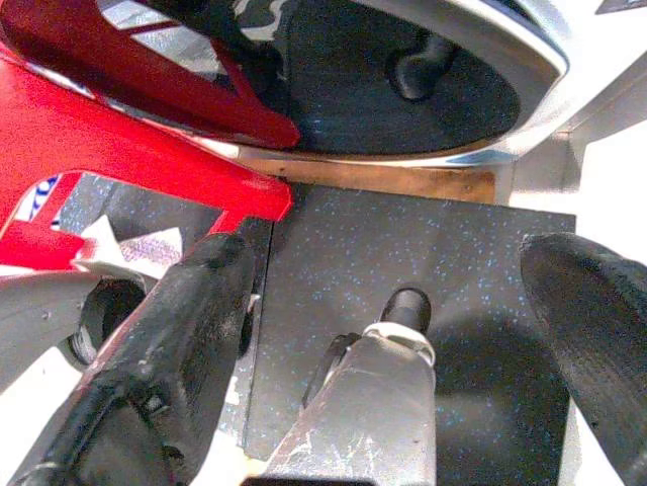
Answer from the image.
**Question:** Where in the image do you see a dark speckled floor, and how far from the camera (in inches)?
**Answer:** column 404, row 243, 24.8 inches

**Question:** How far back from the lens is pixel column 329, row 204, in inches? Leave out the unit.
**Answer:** 26.3

